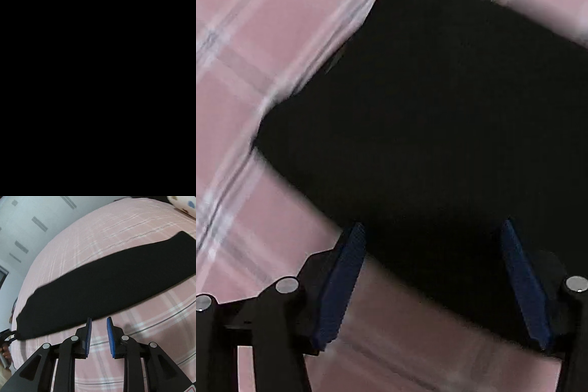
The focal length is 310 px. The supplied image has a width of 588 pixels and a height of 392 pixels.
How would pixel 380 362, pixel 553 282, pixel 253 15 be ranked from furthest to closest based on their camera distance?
pixel 253 15 > pixel 380 362 > pixel 553 282

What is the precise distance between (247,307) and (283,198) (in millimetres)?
85

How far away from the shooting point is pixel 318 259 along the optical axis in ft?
0.327

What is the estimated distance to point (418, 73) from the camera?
162mm

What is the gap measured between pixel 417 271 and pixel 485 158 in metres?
0.066

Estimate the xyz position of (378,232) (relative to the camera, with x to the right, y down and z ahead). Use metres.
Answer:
(-0.006, 0.018, 0.150)

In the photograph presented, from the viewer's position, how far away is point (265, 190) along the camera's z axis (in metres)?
0.160

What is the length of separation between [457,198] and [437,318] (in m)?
0.060

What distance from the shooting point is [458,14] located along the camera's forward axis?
171 mm

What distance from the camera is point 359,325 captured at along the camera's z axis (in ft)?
0.478

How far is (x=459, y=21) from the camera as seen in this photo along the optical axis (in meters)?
0.169

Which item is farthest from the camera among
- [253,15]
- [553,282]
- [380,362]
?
[253,15]

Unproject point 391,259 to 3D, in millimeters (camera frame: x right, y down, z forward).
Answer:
(-1, 30, 149)

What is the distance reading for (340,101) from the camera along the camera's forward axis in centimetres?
16.2

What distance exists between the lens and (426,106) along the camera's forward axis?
0.518ft

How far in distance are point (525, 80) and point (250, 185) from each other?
6.55 inches

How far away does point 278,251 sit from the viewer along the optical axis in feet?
0.506

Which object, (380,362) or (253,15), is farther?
(253,15)

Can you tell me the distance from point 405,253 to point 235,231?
92 millimetres

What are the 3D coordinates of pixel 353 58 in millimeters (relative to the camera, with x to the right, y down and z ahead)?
(-24, -78, 167)

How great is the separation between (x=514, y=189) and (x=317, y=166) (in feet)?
0.329

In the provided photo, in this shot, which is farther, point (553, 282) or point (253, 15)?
point (253, 15)

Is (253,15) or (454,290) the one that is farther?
(253,15)
